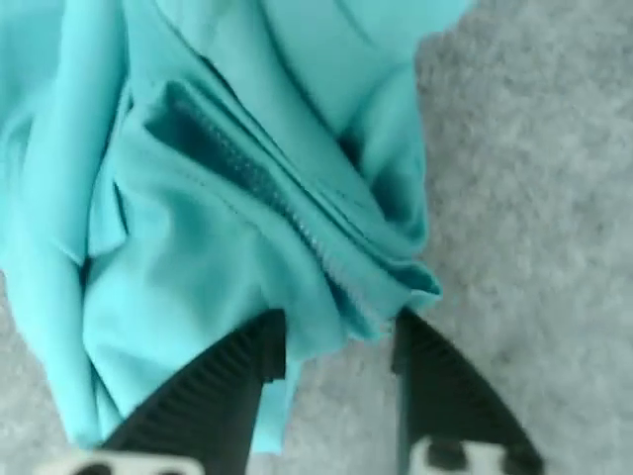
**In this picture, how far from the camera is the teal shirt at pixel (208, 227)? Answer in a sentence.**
The teal shirt at pixel (208, 227) sits 13.1 centimetres from the camera.

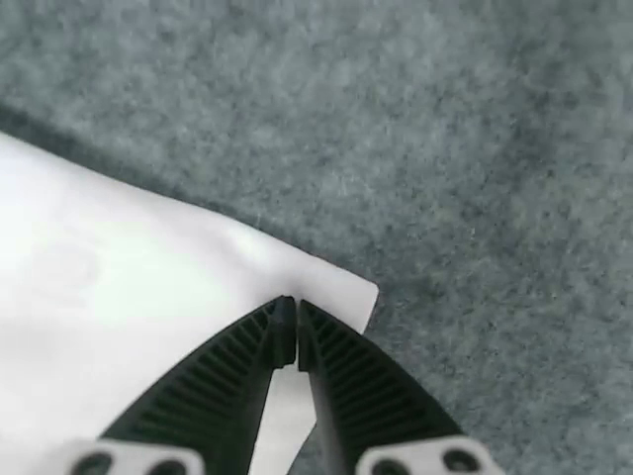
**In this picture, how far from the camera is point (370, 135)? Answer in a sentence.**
Point (370, 135) sits 11.9 centimetres from the camera.

